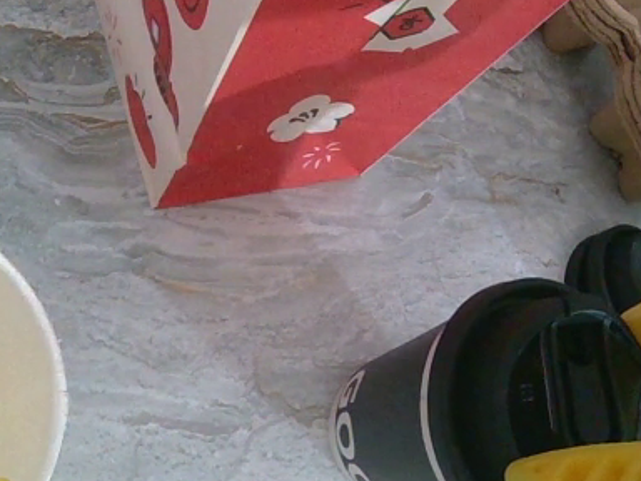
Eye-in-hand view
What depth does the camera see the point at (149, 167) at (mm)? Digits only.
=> 277
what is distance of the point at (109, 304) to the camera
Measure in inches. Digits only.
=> 10.6
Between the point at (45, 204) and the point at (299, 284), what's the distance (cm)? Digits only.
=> 11.4
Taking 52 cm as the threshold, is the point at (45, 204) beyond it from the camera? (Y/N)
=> N
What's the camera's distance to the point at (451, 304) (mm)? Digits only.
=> 340
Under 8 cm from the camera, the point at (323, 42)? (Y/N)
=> N
